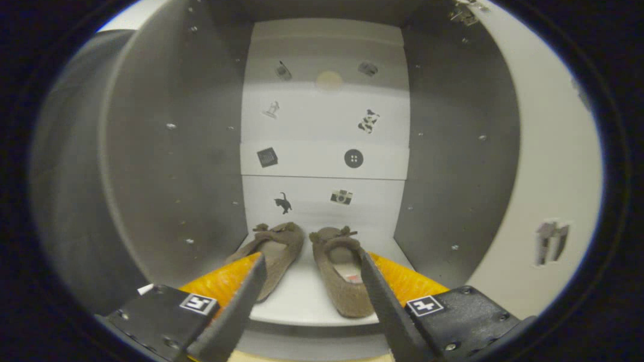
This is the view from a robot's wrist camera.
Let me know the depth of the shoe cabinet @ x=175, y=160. 0.184 m.
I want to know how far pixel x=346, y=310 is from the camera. 0.195 m.
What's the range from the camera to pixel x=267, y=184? 0.394 m.
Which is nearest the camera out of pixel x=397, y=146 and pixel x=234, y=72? Pixel x=234, y=72.
